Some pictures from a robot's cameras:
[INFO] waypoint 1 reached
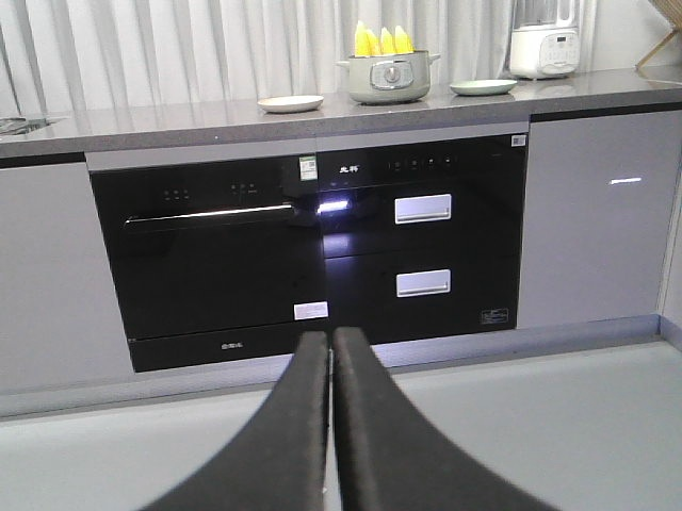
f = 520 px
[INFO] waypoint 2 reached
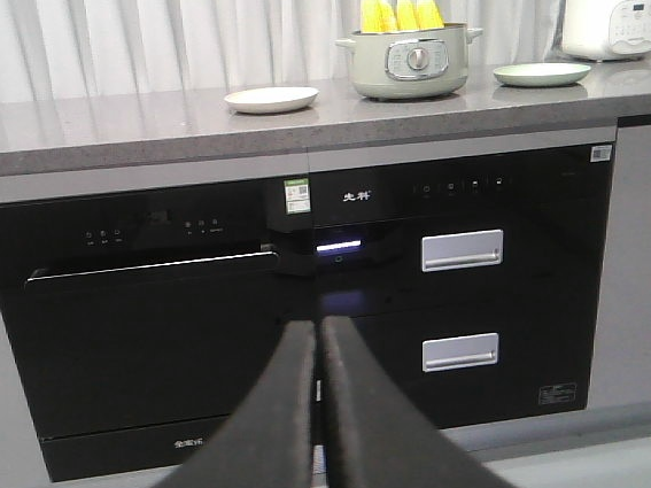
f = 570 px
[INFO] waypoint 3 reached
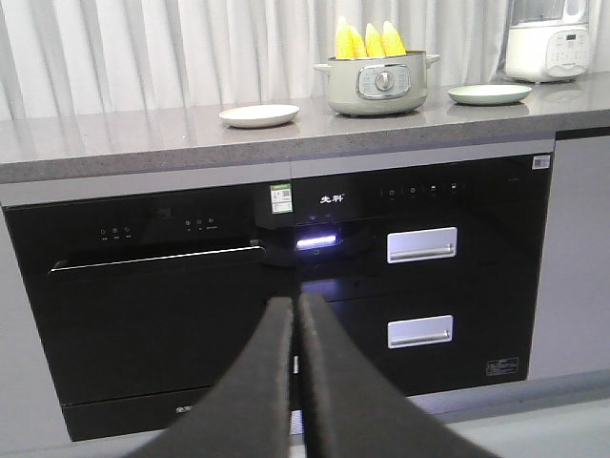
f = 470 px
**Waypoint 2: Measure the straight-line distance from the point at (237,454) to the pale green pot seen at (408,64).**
Approx. 1.08 m.

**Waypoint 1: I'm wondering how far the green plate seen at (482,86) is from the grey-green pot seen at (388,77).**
Approx. 0.36 m.

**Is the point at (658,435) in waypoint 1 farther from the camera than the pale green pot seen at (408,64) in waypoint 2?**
Yes.

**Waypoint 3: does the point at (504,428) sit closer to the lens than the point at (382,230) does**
No.

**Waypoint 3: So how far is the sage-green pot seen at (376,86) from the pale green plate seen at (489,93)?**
Approx. 0.28 m.

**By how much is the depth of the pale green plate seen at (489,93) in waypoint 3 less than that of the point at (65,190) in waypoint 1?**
0.24 m.

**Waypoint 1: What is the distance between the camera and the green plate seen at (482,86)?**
Approx. 1.65 m.

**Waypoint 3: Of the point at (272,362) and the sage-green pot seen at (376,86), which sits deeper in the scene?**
The sage-green pot seen at (376,86).

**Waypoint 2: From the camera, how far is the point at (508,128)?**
Approx. 1.04 m.

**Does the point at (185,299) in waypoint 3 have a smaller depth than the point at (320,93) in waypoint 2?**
Yes.

